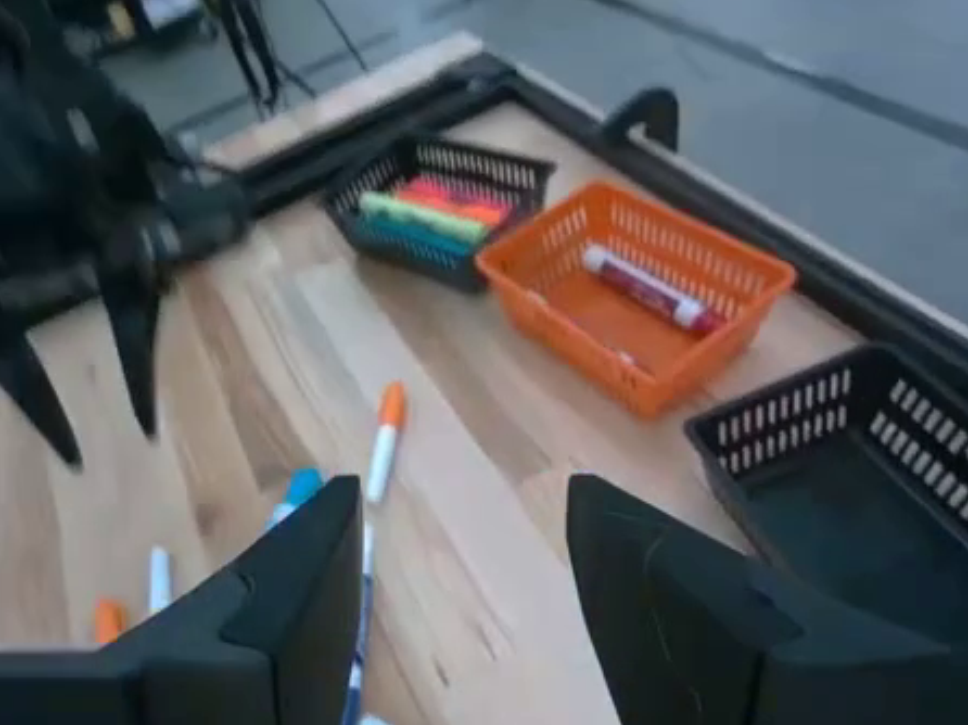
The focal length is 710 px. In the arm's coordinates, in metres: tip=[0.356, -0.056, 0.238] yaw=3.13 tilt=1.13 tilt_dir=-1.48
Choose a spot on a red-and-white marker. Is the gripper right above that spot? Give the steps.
Red-and-white marker: pixel (641, 291)
Where the gripper would land: below the picture
Gap right in the picture ≈ 0.102 m
Gap up in the picture ≈ 0.292 m
Picture right, in the arm's axes = (cos(yaw), sin(yaw)) = (cos(3.13), sin(3.13)) = (-1.000, 0.012)
Picture up, in the arm's axes = (-sin(yaw), cos(yaw)) = (-0.012, -1.000)
Move = gap right · picture right + gap up · picture up = 0.102 · (-1.000, 0.012) + 0.292 · (-0.012, -1.000) = (-0.106, -0.291) m
Goal = tip + move = (0.356, -0.056) + (-0.106, -0.291) = (0.250, -0.347) m
Length of the move = √((-0.106)² + (-0.291)²) = 0.310 m
Lined up (within 0.02 m)? 0.310 ≥ 0.02, so no
